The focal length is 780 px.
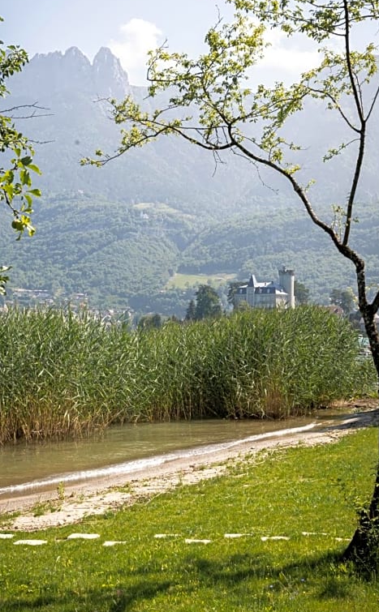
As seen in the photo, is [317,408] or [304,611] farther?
[317,408]

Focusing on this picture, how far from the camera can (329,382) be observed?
1091 inches

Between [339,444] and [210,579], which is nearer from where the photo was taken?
[210,579]

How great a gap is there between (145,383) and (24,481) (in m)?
9.45

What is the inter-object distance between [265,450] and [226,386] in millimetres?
8274

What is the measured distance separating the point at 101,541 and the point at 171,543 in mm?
900

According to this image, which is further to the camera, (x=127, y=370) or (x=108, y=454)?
(x=127, y=370)

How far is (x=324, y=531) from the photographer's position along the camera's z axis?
8424 mm

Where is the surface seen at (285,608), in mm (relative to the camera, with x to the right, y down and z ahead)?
(677, 2141, 5637)

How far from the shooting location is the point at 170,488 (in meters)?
13.2

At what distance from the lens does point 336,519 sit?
9.10 metres

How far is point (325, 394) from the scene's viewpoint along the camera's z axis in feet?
91.4

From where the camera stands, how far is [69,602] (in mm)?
6239

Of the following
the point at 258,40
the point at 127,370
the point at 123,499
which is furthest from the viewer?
the point at 127,370

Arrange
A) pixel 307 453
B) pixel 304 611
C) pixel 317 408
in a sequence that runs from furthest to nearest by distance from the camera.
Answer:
pixel 317 408 → pixel 307 453 → pixel 304 611

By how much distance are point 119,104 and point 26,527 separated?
5.73 metres

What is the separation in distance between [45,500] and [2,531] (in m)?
2.79

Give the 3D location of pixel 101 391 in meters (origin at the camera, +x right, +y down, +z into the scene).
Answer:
(-2.50, 2.40, 22.14)

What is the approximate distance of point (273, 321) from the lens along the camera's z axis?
2650 cm

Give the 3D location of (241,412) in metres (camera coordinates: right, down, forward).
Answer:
(1.66, 3.44, 25.31)

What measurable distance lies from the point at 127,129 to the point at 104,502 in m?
6.51

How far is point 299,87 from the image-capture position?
25.6 feet

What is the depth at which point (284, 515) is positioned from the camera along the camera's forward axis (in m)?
9.65
